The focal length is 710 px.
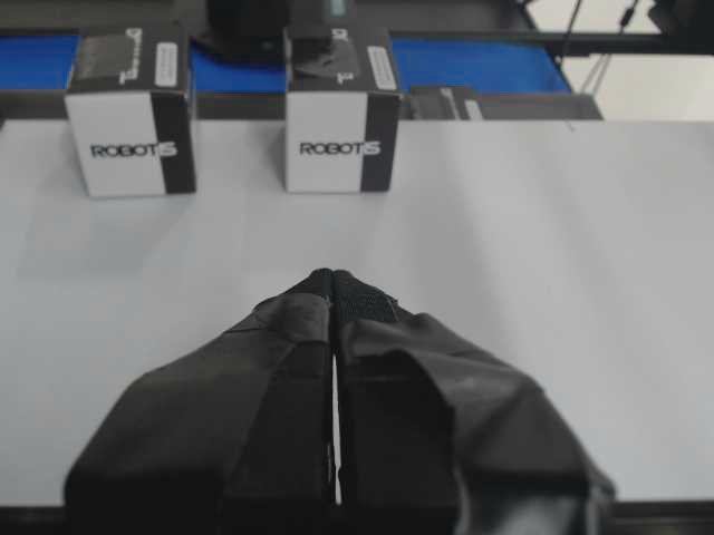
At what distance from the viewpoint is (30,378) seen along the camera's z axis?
0.249 metres

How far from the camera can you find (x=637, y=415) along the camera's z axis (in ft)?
0.818

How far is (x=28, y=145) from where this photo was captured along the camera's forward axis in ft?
1.141

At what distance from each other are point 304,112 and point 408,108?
0.651 ft

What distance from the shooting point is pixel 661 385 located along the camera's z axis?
0.260 m

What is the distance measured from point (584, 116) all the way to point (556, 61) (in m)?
0.219

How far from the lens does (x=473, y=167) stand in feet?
1.155

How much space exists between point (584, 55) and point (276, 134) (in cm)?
59.0

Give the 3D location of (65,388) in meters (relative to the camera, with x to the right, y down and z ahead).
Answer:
(-0.097, 0.044, 0.247)

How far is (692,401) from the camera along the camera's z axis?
255mm

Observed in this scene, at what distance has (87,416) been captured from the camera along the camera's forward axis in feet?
0.786

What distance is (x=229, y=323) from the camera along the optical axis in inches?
10.71

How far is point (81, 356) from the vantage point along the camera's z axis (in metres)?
0.257

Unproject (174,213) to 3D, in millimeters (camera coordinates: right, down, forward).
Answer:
(-76, -22, 317)

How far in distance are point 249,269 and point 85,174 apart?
0.286 ft

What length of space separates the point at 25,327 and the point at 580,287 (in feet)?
0.722

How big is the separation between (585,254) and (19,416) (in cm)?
23.2

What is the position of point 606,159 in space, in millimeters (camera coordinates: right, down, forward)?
(134, -53, 362)

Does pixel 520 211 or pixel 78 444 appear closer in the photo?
pixel 78 444
